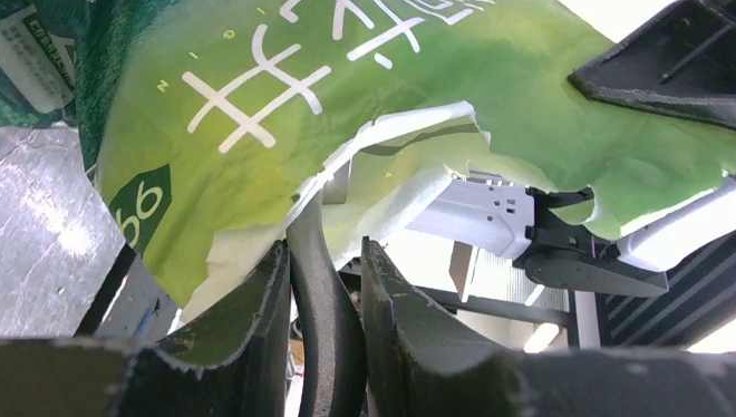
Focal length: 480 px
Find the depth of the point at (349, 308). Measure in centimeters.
About 11.8 centimeters.

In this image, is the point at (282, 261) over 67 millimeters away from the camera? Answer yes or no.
Yes.

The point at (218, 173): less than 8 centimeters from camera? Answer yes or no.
No.

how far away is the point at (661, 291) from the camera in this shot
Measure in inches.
About 18.6 inches.

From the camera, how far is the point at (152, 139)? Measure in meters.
About 0.142 meters.

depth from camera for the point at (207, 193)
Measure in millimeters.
About 132 millimeters.

